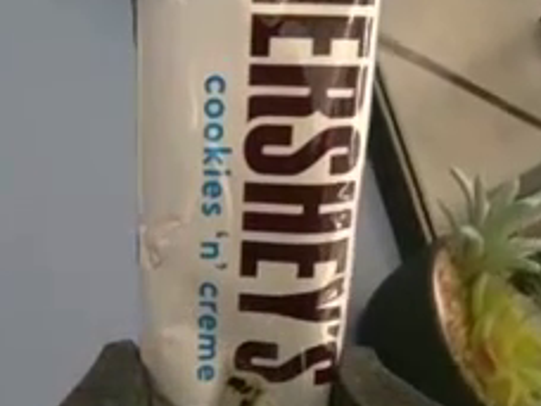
### closer to camera: the slim blue-and-white candy bar at [255, 148] or the spot at [539, 392]?
1) the spot at [539, 392] 2) the slim blue-and-white candy bar at [255, 148]
2) the slim blue-and-white candy bar at [255, 148]

### The spot at [314, 93] is how far from the camera?
1) 4 centimetres 2) 19 centimetres 3) 9 centimetres
3) 9 centimetres

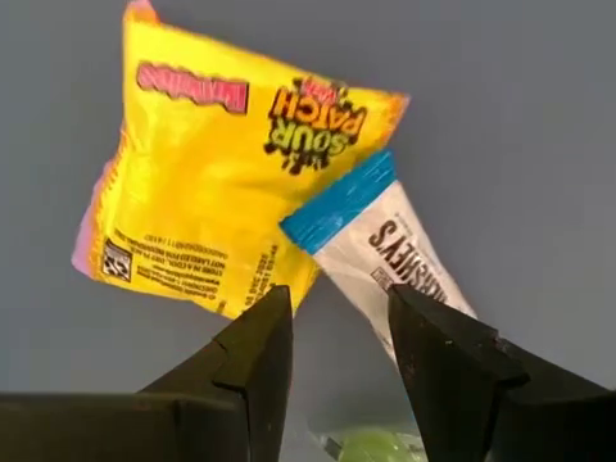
### The blue-and-white bar at [393, 263] is how far from the camera?
1) 11 centimetres 2) 5 centimetres
1) 11 centimetres

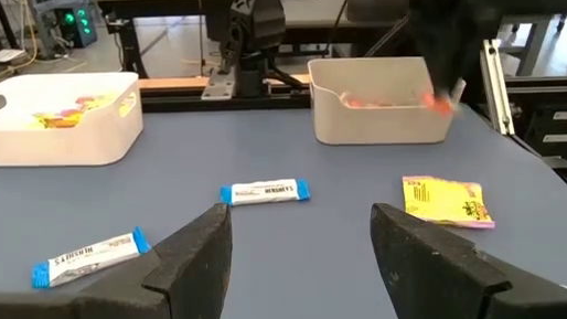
### The bin at [378, 127] is how far from the camera?
1) 47 centimetres 2) 22 centimetres 3) 32 centimetres 4) 68 centimetres
1) 47 centimetres

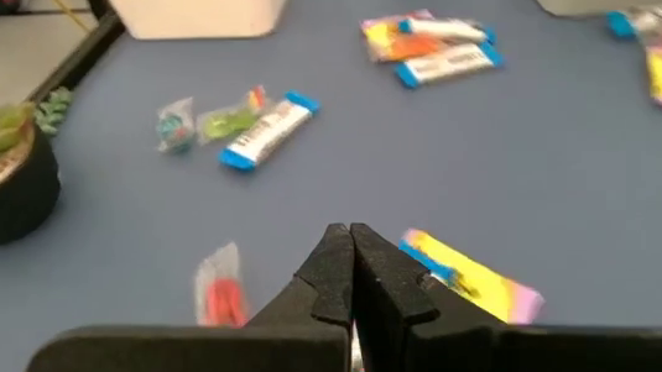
### The spot at [395, 109] is how far from the camera?
1) 22 centimetres 2) 34 centimetres
2) 34 centimetres

